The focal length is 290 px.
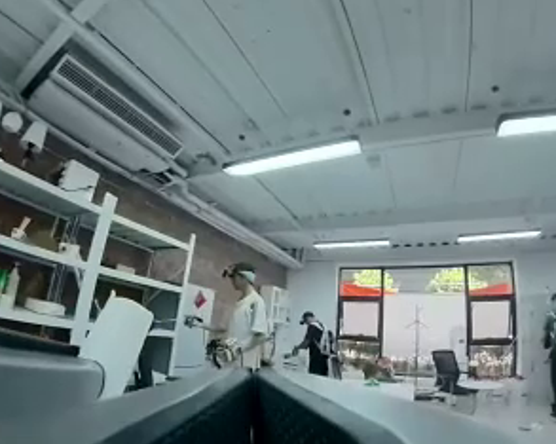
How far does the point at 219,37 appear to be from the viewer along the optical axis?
5.516 feet

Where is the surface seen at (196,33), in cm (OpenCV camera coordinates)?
(-51.9, -125.2, 165.0)

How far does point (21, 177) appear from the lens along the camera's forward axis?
1.40 m

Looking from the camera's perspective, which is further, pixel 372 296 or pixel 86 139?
pixel 372 296

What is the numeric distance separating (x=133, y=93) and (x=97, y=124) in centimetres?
39.8

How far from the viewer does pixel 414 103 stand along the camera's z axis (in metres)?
2.07

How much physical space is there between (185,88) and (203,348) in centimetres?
255.6

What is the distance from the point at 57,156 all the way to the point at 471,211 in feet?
15.65

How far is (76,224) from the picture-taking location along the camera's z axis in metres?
2.23

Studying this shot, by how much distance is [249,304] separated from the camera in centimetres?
224.0

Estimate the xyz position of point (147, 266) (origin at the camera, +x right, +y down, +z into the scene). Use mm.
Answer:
(-1470, 501, 2998)

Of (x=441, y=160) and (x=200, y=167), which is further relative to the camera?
(x=200, y=167)

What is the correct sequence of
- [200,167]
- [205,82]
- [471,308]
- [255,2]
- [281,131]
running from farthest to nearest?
[471,308]
[200,167]
[281,131]
[205,82]
[255,2]

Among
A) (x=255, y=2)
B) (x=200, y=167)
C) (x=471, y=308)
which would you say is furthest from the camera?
(x=471, y=308)

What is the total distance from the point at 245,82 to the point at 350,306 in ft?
14.40

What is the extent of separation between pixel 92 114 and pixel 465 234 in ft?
14.88

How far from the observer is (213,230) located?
4.16 metres

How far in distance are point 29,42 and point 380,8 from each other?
2.46 metres

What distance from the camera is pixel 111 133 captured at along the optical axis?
2180 millimetres

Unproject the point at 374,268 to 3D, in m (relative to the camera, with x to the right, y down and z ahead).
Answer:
(1.806, 0.856, 5.180)

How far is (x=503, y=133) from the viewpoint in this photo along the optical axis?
166.8cm

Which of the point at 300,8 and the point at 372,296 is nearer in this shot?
the point at 300,8

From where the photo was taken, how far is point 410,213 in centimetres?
378.8
